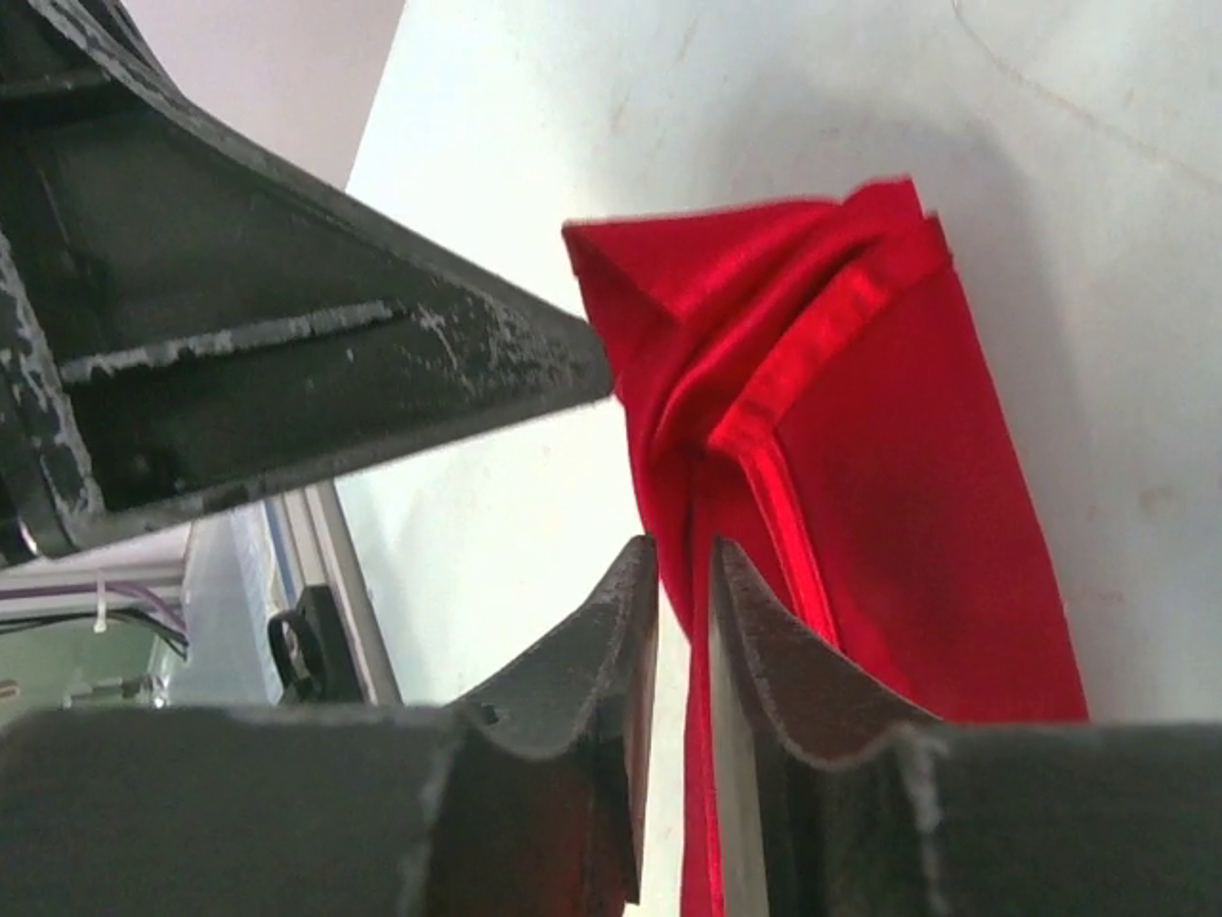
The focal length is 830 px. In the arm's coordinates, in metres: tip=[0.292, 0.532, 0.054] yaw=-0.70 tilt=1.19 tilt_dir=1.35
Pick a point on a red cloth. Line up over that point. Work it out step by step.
Red cloth: at (821, 449)
Spot straight below the gripper: (819, 548)
Gap right in the image ≈ 0.015 m
Gap up in the image ≈ 0.019 m
Image right, in the arm's axes = (cos(yaw), sin(yaw)) = (cos(-0.70), sin(-0.70)) = (0.765, -0.644)
Image up, in the arm's axes = (-sin(yaw), cos(yaw)) = (0.644, 0.765)
Move = gap right · image right + gap up · image up = 0.015 · (0.765, -0.644) + 0.019 · (0.644, 0.765) = (0.024, 0.005) m
New position = tip + move = (0.292, 0.532) + (0.024, 0.005) = (0.316, 0.537) m
Length of the move = √(0.024² + 0.005²) = 0.025 m
Lined up to begin with (within 0.02 m)? 0.025 ≥ 0.02, so no
